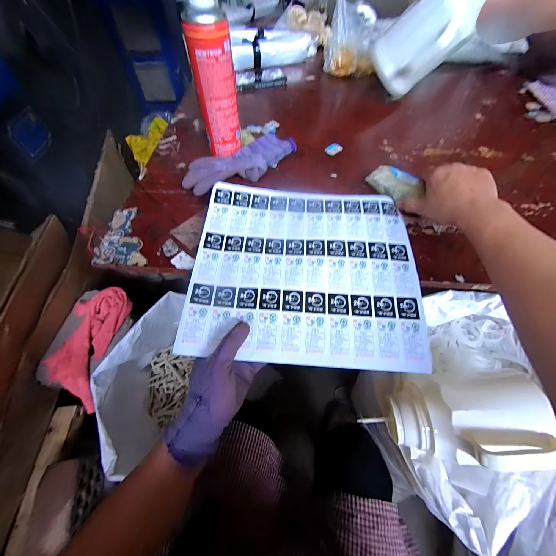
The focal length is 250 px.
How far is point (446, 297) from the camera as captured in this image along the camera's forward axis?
474 millimetres

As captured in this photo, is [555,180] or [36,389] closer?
[555,180]

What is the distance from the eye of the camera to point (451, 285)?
33.7 centimetres

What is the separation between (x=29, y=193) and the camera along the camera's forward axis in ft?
1.904

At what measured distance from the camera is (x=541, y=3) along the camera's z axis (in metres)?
0.500

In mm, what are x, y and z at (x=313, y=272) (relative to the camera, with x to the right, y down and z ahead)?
(50, -8, 350)

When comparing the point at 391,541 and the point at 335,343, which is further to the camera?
the point at 391,541

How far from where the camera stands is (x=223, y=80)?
36.1cm

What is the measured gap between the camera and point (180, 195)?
427 mm

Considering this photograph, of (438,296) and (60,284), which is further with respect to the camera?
(60,284)

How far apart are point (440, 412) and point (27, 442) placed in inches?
29.39

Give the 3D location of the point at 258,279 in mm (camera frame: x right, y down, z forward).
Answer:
(-27, 2, 348)

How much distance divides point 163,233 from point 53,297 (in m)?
0.363

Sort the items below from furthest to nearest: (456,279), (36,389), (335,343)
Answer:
(36,389), (456,279), (335,343)

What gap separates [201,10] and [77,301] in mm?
637

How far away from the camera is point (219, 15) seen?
0.316m

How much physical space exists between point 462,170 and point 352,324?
246 mm

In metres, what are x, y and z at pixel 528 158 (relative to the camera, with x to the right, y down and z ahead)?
(0.478, -0.229, 0.474)

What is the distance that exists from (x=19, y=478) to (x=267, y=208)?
683 mm

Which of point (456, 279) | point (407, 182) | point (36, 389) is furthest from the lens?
point (36, 389)

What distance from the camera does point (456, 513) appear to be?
0.349 m

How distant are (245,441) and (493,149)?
2.398 ft

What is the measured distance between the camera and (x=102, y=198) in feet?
2.237
